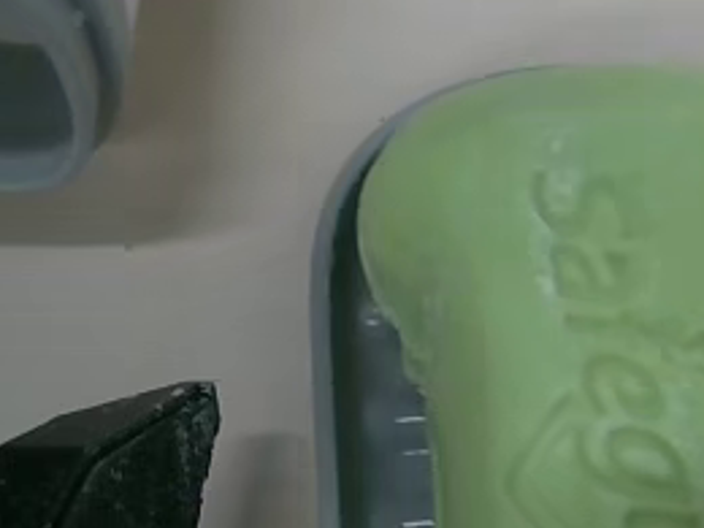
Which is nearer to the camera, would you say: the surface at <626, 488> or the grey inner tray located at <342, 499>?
Looks like the surface at <626, 488>.

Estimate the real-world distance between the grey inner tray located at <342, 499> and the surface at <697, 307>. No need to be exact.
About 40 millimetres, straight-line.

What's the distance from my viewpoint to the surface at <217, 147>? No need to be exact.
The camera is 127 millimetres from the surface at <217, 147>.

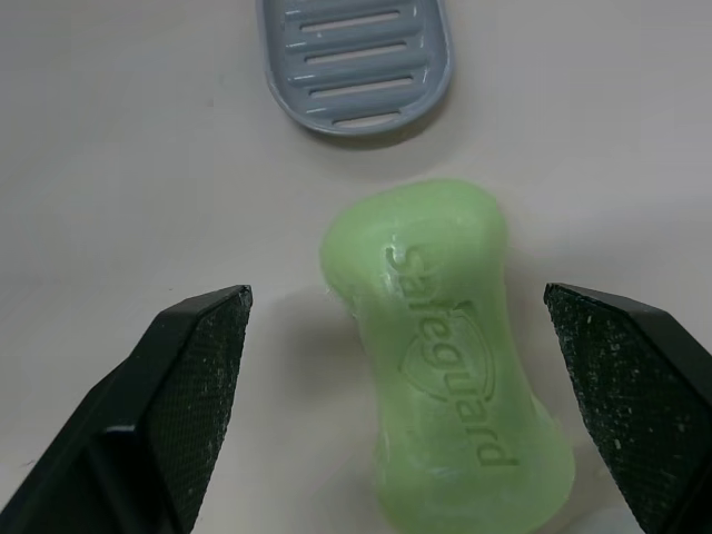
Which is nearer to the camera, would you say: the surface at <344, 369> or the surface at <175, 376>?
Looks like the surface at <175, 376>.

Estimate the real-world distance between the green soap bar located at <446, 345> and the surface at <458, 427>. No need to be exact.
About 18 millimetres, straight-line.

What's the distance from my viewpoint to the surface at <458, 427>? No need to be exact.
The camera is 93 millimetres from the surface at <458, 427>.

